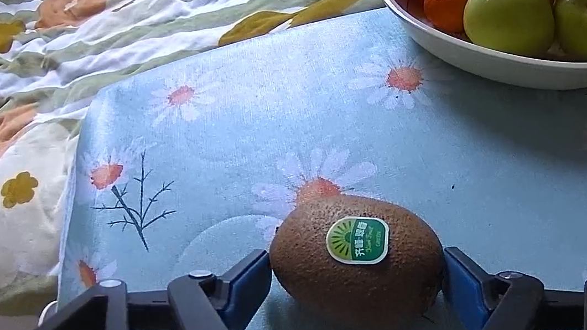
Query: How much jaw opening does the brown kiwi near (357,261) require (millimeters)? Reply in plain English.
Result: A gripper closing on the brown kiwi near (357,261) needs an opening of about 58 millimeters.
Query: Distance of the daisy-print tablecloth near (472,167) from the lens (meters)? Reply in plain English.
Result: In this image, the depth of the daisy-print tablecloth near (472,167) is roughly 0.194 meters.
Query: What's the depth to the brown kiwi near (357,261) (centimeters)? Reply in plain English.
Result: Measured from the camera, the brown kiwi near (357,261) is 12.4 centimeters away.
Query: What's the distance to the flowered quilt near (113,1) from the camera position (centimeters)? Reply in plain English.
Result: Seen from the camera, the flowered quilt near (113,1) lies at a depth of 81.5 centimeters.
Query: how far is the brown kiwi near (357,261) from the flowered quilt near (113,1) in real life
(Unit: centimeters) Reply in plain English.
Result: The distance separating the flowered quilt near (113,1) and the brown kiwi near (357,261) is roughly 100.0 centimeters.
